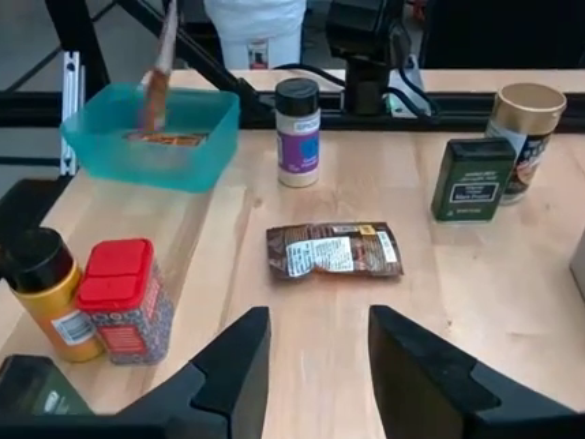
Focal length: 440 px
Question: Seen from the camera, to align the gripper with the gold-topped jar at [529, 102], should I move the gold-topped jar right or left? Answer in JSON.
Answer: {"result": "left"}

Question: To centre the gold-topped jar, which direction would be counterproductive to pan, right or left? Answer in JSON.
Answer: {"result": "left"}

